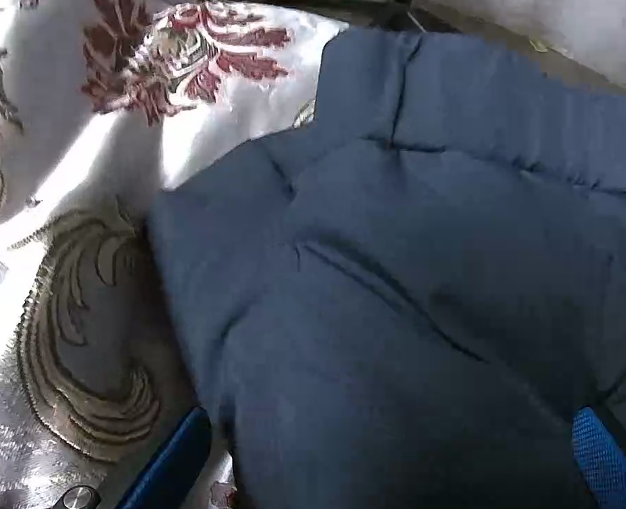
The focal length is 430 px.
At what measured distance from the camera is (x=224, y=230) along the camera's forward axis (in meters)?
0.15

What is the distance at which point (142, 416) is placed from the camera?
0.12m

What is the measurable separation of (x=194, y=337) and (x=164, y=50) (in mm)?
198

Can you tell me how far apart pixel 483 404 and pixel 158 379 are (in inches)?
3.96

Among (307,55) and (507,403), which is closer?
(507,403)

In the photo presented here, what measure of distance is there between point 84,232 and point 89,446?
65 millimetres

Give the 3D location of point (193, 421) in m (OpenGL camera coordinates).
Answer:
(-0.032, -0.042, -0.100)

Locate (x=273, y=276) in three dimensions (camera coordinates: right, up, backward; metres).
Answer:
(-0.012, -0.006, -0.130)

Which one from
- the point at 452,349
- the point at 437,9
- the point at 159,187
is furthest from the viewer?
the point at 437,9

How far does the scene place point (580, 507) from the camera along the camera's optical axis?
0.08 m

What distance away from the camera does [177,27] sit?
0.823ft

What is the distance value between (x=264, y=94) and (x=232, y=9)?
3.86 inches

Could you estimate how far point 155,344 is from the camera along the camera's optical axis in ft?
0.45

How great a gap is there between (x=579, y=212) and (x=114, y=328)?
0.555ft

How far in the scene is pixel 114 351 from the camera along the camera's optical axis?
0.12 meters

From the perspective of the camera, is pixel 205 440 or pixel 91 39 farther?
pixel 91 39

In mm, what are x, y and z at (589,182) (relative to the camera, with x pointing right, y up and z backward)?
(113, 32, -148)

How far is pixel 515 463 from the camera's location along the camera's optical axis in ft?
0.30

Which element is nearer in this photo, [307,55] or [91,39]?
[91,39]

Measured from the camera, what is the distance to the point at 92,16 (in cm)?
19.4

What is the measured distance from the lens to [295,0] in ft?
3.42

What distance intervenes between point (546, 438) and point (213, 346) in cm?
10.1

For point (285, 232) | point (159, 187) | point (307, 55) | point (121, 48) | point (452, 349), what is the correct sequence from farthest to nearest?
point (307, 55) → point (121, 48) → point (159, 187) → point (285, 232) → point (452, 349)
